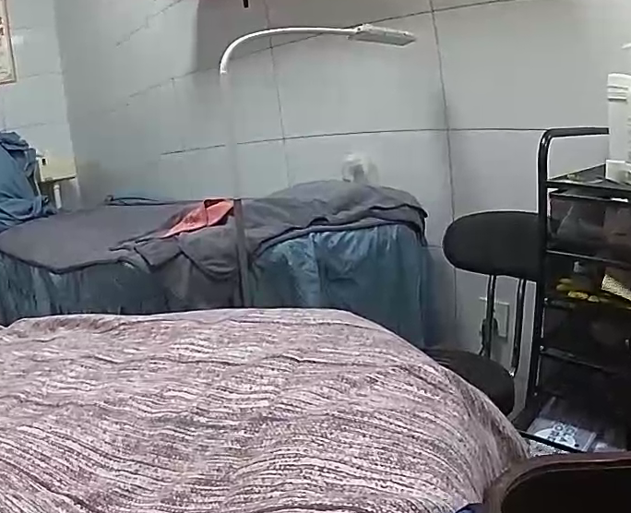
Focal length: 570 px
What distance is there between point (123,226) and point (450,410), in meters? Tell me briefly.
Roughly 1.36m.
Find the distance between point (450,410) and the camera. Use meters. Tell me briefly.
Maybe 0.38m.
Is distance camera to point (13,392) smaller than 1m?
yes
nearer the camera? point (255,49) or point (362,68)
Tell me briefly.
Going with point (362,68).
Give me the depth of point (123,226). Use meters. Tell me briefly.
Around 1.56m.
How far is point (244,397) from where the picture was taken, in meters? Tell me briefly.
It's 0.40m away.
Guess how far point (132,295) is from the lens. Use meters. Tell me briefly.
1.09m, roughly.
